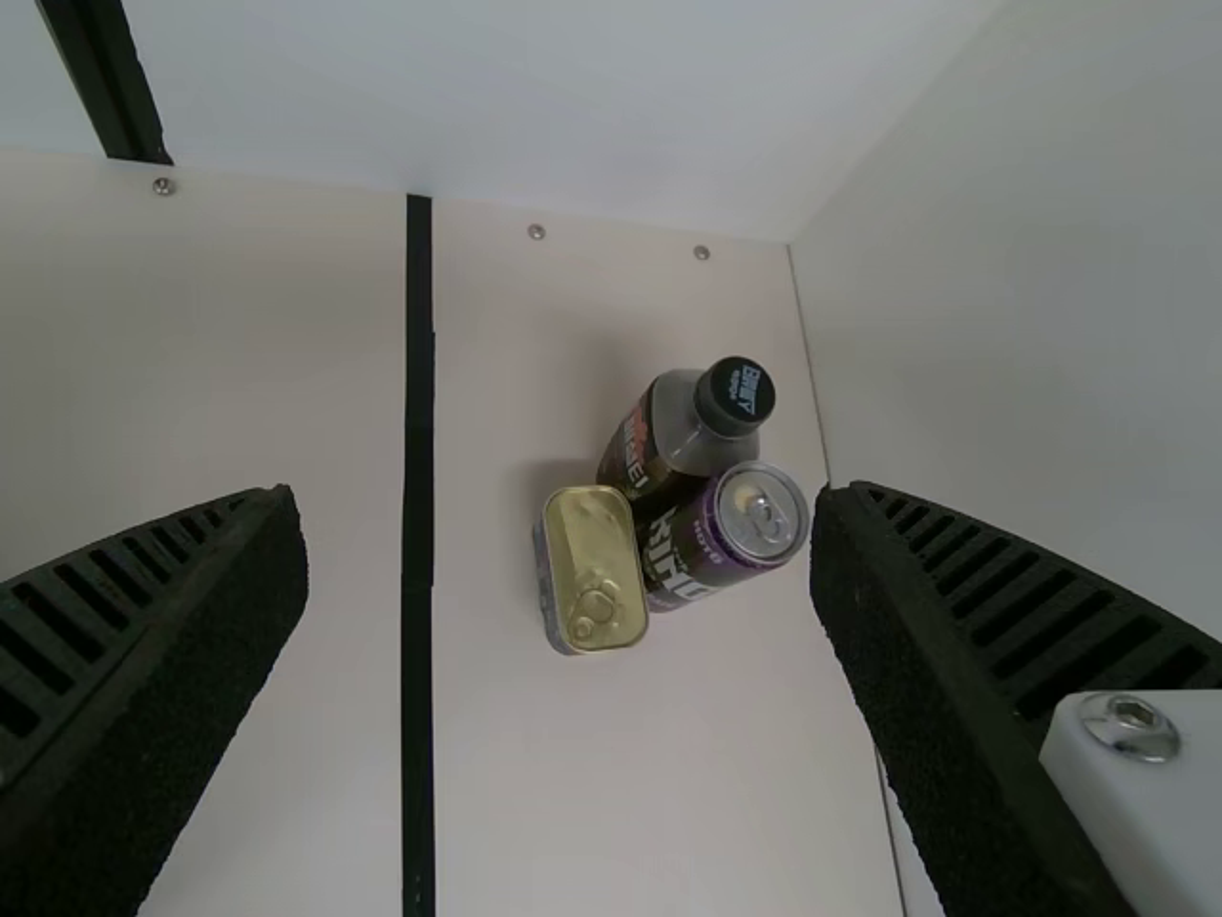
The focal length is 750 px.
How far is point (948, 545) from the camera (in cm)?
9.3
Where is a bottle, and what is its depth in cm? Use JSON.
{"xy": [694, 425], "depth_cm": 40.4}
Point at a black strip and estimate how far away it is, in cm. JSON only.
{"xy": [90, 33], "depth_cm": 41.2}
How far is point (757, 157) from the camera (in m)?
0.551
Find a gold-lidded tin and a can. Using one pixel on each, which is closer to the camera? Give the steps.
Gold-lidded tin: pixel (587, 562), depth ≈ 45.1 cm
Can: pixel (745, 526), depth ≈ 37.8 cm
Depths: 37.8 < 45.1
Answer: can
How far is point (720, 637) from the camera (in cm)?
51.3
